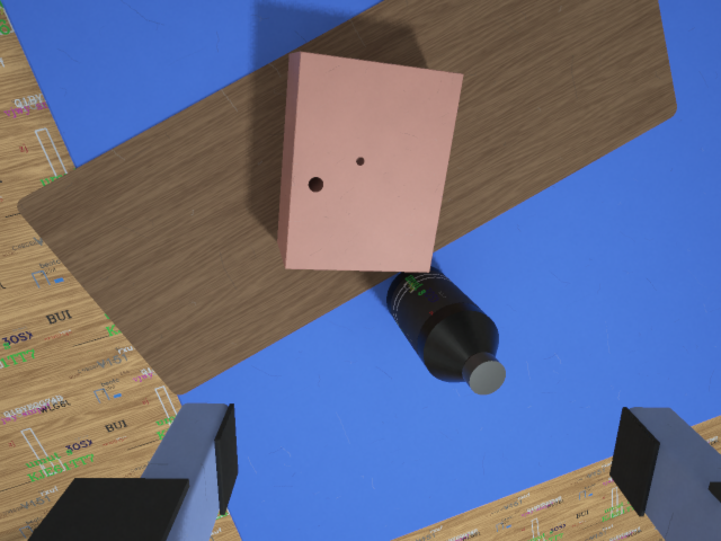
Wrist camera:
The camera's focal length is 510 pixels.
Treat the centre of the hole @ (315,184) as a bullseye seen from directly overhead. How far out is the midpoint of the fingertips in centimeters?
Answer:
1.8
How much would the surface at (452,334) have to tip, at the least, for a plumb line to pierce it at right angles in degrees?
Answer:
55
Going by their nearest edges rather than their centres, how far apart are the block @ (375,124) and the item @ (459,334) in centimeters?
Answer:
2.4
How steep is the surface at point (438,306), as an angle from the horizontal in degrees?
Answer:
90
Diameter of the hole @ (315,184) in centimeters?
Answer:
1.2
